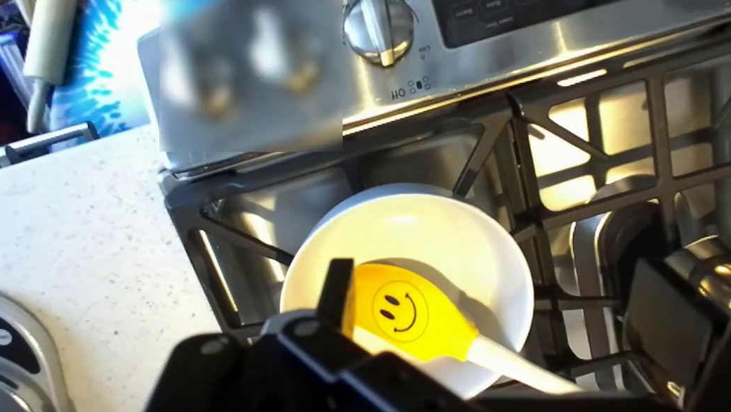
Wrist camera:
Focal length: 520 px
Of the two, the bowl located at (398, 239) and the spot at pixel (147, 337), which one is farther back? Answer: the spot at pixel (147, 337)
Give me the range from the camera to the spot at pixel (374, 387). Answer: 8.8 centimetres
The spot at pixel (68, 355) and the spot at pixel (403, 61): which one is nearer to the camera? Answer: the spot at pixel (403, 61)
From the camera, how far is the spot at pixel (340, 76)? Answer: 39.0 centimetres
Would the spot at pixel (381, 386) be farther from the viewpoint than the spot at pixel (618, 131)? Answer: no
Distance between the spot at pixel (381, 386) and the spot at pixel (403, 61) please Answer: 33.1 centimetres
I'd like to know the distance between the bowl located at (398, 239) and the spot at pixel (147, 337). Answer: 25.3 centimetres
